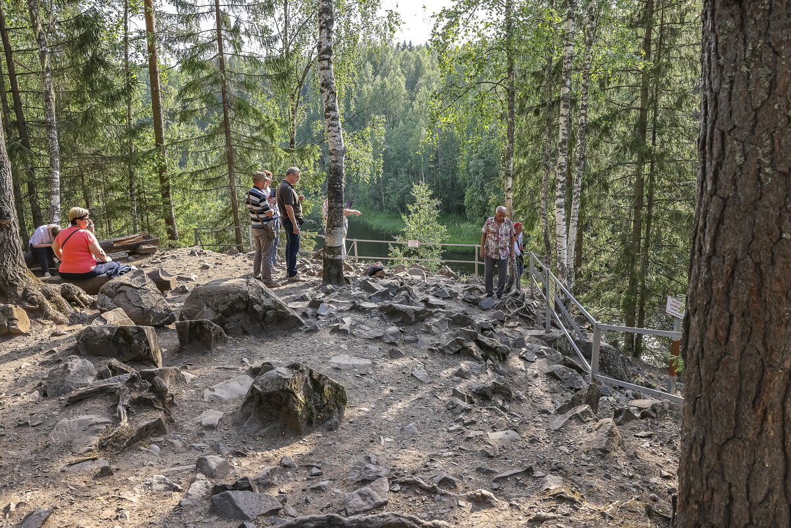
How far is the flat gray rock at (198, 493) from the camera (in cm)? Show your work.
Opposite edges: (206, 480), (183, 507)
Actual size ≈ 21.9 cm
Apparent size = sqrt((206 - 183)^2 + (507 - 480)^2) = 35 px
Focal length ≈ 510 px
Depth = focal length * actual size / apparent size = 510 * 21.9 / 35 = 319.1 cm
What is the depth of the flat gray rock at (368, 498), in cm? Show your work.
Opposite edges: (343, 506), (388, 488)
Actual size ≈ 29.6 cm
Apparent size = sqrt((388 - 343)^2 + (506 - 488)^2) = 48 px
Depth = focal length * actual size / apparent size = 510 * 29.6 / 48 = 314.5 cm
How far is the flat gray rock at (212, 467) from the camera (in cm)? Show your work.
Opposite edges: (196, 465), (232, 469)
Actual size ≈ 25.0 cm
Apparent size = sqrt((232 - 196)^2 + (469 - 465)^2) = 36 px
Depth = focal length * actual size / apparent size = 510 * 25.0 / 36 = 354.2 cm
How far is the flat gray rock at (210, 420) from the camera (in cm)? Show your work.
Opposite edges: (200, 415), (223, 415)
Actual size ≈ 18.6 cm
Apparent size = 223 - 200 = 23 px
Depth = focal length * actual size / apparent size = 510 * 18.6 / 23 = 412.4 cm
